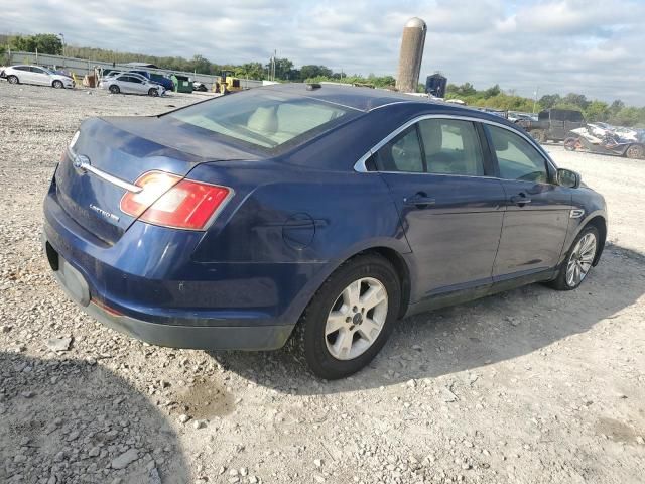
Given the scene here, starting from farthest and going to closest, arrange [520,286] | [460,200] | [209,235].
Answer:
[520,286] → [460,200] → [209,235]

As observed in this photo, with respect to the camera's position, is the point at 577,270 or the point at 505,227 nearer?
the point at 505,227

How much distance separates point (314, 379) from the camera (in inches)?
117

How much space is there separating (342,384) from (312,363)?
0.30m

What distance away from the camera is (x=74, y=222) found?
265cm

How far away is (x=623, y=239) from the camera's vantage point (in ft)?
23.6

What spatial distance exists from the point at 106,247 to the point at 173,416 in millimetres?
899

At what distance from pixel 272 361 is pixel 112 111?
19.3 metres

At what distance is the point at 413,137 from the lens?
10.4ft

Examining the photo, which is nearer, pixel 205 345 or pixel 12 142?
pixel 205 345

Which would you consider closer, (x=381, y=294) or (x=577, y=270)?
(x=381, y=294)

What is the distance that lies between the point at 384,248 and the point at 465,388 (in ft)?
3.39

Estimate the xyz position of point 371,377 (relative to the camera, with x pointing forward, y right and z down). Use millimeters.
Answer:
(3107, 299, 828)

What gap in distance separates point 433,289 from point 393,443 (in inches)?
43.8

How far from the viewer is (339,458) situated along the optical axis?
2.43 metres

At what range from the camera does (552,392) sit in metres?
3.21

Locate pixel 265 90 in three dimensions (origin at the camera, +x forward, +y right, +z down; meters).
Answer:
(3.71, -0.42, -1.11)

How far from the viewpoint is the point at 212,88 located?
61812 millimetres

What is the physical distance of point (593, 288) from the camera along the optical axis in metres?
5.23

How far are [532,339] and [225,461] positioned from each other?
263 cm

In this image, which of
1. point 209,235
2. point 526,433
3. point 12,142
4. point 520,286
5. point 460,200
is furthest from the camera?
point 12,142

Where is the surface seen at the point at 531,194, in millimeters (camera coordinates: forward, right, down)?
(3969, 1632, -374)

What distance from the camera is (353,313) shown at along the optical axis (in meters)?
2.89
